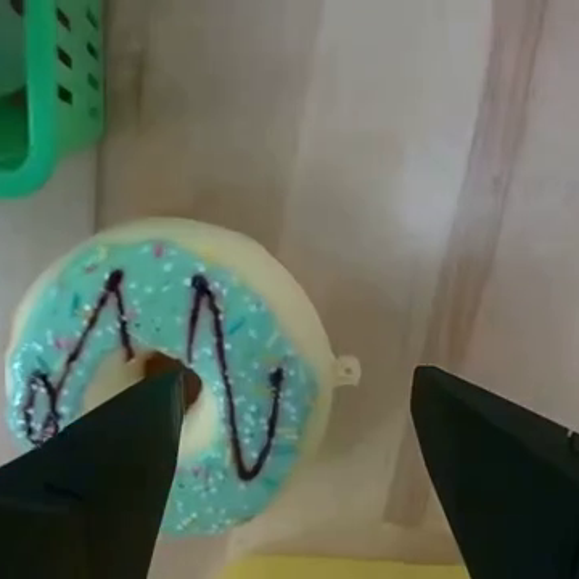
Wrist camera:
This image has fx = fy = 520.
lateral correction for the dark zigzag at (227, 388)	left
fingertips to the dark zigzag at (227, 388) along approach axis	9 millimeters
